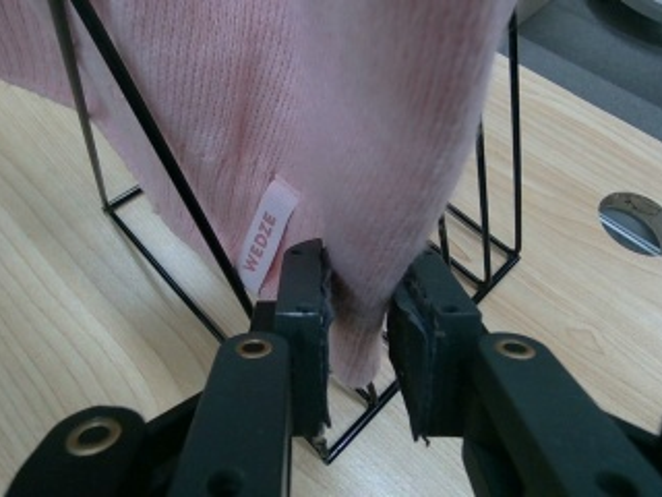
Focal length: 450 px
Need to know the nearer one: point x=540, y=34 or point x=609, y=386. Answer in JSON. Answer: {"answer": "point x=609, y=386"}
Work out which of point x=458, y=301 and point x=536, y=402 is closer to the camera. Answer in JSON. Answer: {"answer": "point x=536, y=402"}
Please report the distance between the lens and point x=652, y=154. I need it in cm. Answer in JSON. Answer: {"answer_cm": 32.4}
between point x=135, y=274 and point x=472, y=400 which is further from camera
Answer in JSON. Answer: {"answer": "point x=135, y=274"}
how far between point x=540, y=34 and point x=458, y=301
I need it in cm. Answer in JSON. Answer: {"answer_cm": 162.6}
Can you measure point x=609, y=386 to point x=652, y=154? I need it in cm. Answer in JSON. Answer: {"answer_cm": 18.6}
